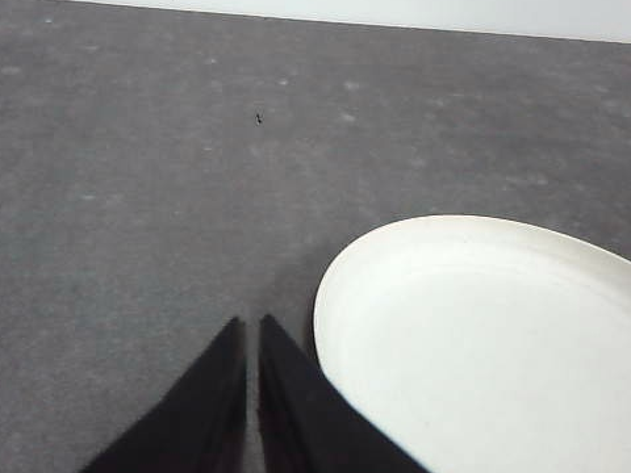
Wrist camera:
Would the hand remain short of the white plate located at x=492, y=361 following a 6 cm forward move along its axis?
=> Yes
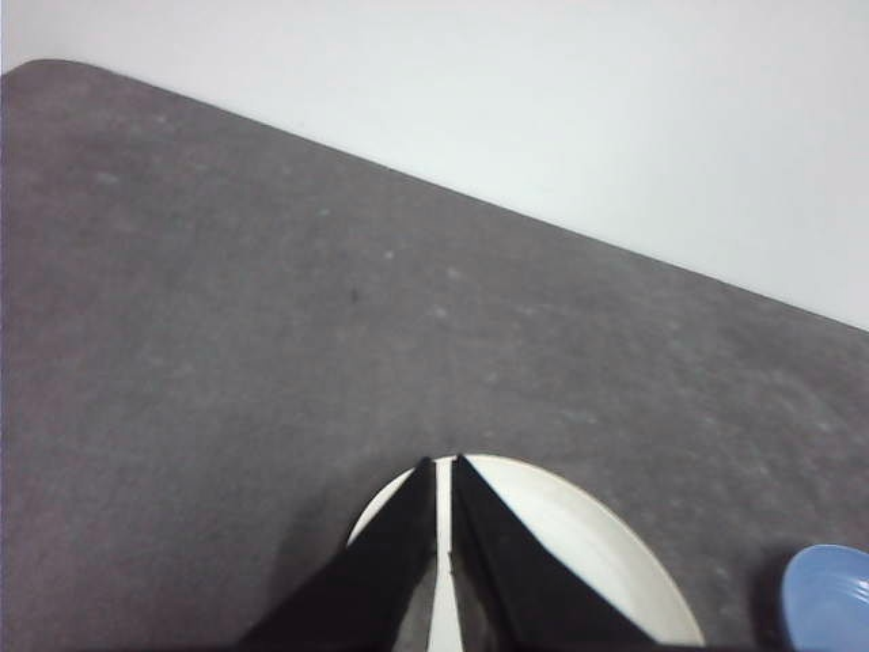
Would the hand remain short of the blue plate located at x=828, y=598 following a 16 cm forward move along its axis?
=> Yes
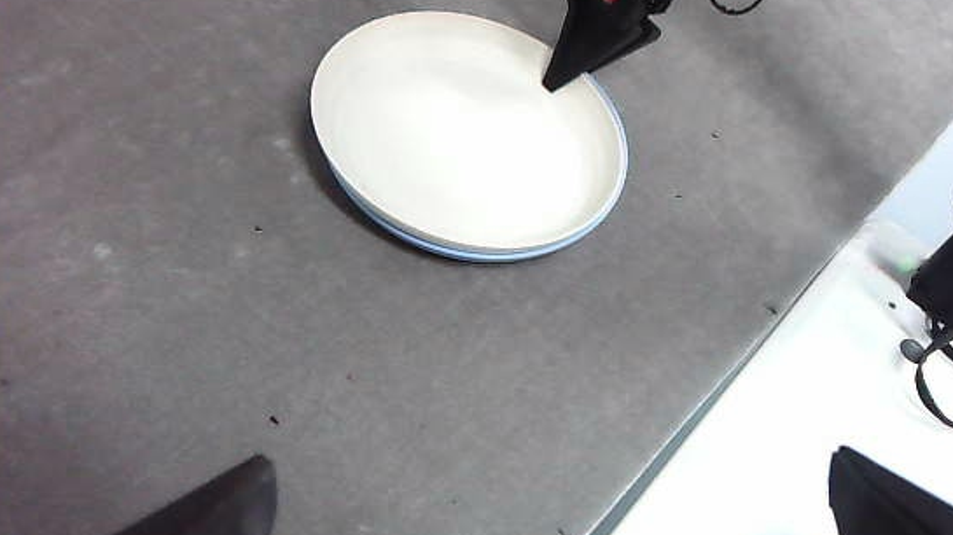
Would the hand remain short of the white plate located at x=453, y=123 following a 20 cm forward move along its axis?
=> Yes
